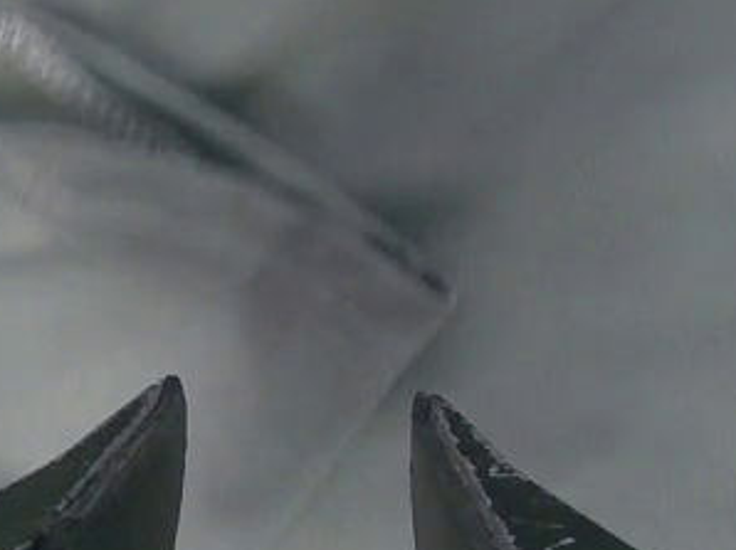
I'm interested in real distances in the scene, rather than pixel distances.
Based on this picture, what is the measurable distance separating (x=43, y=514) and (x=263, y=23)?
0.344ft

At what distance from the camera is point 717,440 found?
19.8 centimetres

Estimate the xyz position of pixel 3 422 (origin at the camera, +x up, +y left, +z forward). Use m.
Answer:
(-0.029, 0.071, 0.185)

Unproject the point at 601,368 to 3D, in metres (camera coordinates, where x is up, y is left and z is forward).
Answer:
(-0.019, -0.046, 0.192)

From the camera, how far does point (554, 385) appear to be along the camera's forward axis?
192 mm

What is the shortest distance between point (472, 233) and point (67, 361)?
8.1 centimetres

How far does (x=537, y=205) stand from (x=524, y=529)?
10.1cm

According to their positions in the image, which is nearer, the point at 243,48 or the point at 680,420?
the point at 243,48

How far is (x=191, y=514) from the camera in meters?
0.19

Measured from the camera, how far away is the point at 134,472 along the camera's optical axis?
0.11 m

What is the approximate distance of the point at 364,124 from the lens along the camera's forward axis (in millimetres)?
177

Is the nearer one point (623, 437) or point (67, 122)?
point (67, 122)

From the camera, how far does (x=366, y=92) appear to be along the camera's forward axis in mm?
176

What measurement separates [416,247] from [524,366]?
0.107 ft

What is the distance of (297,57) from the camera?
6.82 inches

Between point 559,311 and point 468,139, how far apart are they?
0.04 m

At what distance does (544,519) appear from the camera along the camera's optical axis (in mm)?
94

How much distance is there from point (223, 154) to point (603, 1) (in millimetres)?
74

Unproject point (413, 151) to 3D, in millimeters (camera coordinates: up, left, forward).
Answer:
(23, -8, 179)

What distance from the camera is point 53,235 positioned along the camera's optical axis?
176mm
